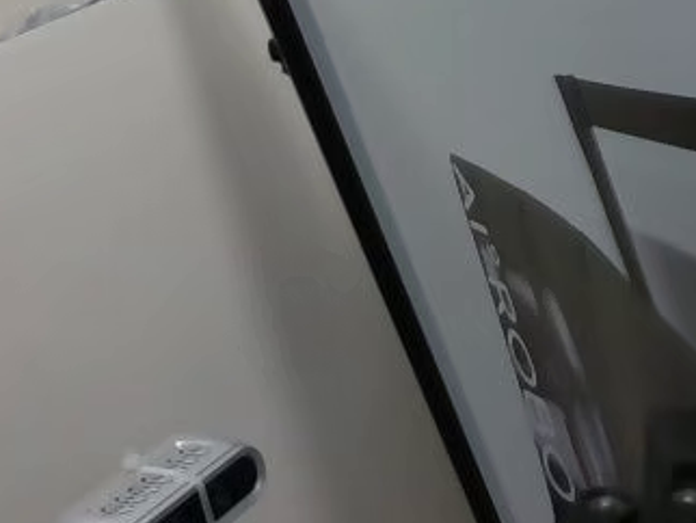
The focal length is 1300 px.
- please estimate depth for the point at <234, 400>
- Looks like 1.13 m.
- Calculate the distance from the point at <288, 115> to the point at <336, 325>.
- Approximately 0.18 m.
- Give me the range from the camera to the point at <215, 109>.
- It's roughly 1.08 m from the lens.
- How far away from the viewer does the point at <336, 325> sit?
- Estimated at 1.12 m.
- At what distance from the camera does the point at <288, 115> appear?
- It's about 1.09 m away.
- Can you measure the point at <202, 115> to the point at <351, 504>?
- I'd say 0.36 m.
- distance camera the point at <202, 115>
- About 1.08 m from the camera.
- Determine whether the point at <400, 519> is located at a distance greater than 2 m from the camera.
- No
